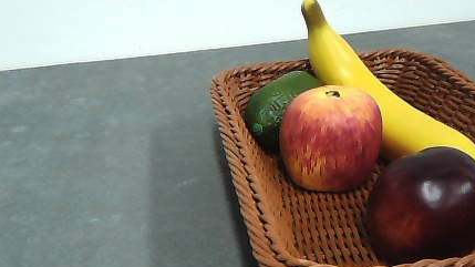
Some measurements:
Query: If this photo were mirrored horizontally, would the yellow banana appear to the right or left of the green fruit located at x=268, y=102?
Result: left
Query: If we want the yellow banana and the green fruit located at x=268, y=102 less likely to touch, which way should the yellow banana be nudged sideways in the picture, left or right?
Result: right
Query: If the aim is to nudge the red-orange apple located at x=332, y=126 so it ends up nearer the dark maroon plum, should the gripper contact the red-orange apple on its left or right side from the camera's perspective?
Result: left
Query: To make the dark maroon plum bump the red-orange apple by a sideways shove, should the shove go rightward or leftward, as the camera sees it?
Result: leftward
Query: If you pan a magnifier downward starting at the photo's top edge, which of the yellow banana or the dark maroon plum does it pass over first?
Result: the yellow banana
